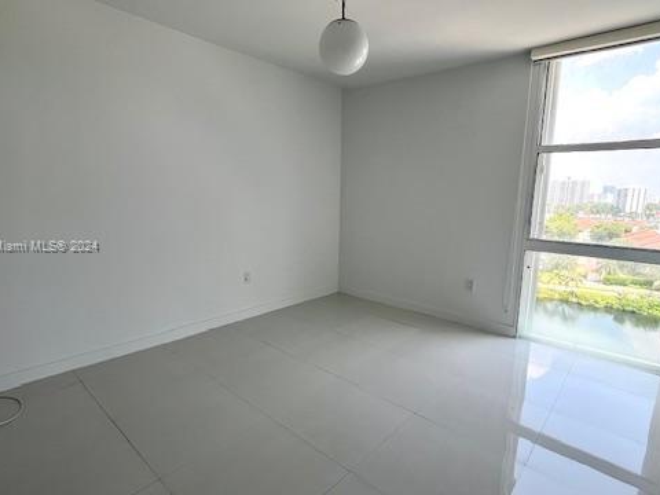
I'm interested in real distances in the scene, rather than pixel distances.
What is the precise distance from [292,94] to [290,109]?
154 millimetres

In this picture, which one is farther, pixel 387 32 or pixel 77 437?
pixel 387 32

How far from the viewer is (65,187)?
2417 millimetres

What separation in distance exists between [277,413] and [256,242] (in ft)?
6.09

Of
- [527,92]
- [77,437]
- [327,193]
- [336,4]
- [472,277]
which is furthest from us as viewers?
[327,193]

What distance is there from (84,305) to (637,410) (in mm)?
3708

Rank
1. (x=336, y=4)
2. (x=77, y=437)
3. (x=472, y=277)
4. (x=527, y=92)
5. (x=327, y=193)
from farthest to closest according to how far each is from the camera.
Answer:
(x=327, y=193)
(x=472, y=277)
(x=527, y=92)
(x=336, y=4)
(x=77, y=437)

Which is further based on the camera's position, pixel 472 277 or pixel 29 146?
pixel 472 277

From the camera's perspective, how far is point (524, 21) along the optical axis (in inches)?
90.3

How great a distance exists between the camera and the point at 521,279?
121 inches

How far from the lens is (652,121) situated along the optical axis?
7.78 ft

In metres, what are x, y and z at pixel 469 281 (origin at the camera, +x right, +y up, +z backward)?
(1.38, -0.33, -3.38)

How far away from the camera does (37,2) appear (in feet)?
7.25

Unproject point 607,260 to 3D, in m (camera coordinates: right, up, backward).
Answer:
(2.19, -0.10, -2.65)

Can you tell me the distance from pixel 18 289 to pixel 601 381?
3.94 meters

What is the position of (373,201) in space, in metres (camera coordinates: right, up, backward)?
(0.52, 0.54, -4.06)

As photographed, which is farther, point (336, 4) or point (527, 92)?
point (527, 92)

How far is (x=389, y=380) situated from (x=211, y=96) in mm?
2702

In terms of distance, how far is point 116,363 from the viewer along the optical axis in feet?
8.70

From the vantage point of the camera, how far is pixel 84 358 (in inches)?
102

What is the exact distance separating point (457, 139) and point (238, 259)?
2400 mm

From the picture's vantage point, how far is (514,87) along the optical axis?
2914 mm

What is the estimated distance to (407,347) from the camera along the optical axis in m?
2.95
